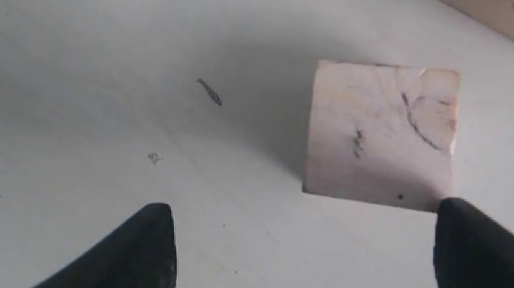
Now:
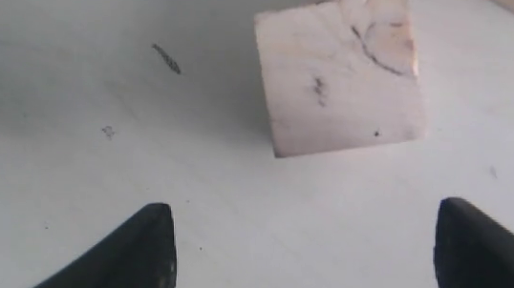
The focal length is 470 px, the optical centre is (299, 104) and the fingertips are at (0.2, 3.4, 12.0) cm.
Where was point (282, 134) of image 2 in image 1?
[313, 172]
